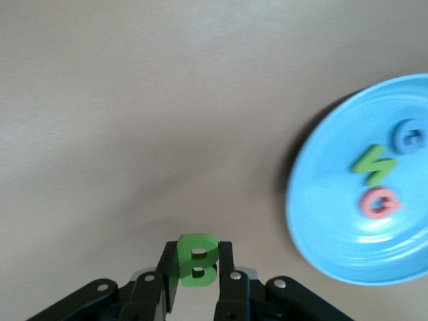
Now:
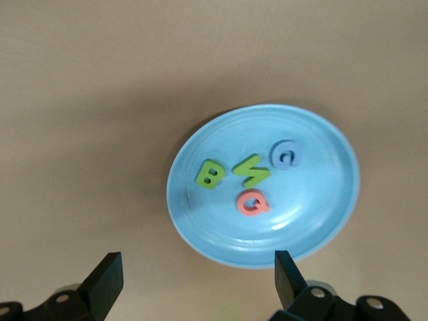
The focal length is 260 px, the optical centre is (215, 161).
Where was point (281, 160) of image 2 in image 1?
[407, 144]
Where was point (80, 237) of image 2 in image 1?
[185, 294]
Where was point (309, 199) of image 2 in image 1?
out of view
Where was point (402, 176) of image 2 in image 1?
out of view
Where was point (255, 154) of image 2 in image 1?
[374, 144]
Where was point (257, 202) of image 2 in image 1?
[385, 200]
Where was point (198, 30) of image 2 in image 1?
[287, 24]
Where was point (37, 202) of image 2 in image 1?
[133, 264]
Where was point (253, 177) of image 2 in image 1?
[377, 171]
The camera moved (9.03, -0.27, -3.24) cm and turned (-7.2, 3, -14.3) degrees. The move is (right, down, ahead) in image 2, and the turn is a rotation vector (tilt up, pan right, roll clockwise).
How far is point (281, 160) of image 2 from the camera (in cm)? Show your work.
Same point in image 1: (407, 144)
Lens distortion: small
Corrected for the turn = (407, 144) rotated by (7.2, -3, 14.3) degrees = (390, 158)
Parallax in x = 390 − 281 = 109 px
Pixels from centre = 390 − 215 = 175 px
Depth = (focal length × move right − pixels from centre × move ahead) ÷ parallax = (260 × 9.03 − 175 × (-3.24)) ÷ 109 = (2347.8 − (-567)) ÷ 109 = 2914.8 ÷ 109 = 26.7 cm
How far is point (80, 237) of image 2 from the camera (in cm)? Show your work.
Same point in image 1: (185, 294)
Lens distortion: small
Corrected for the turn = (185, 294) rotated by (7.2, -3, 14.3) degrees = (146, 244)
Parallax in x = 146 − 80 = 66 px
Pixels from centre = 146 − 215 = -69 px
Depth = (focal length × move right − pixels from centre × move ahead) ÷ parallax = (260 × 9.03 − (-69) × (-3.24)) ÷ 66 = (2347.8 − 223.56) ÷ 66 = 2124.24 ÷ 66 = 32.2 cm
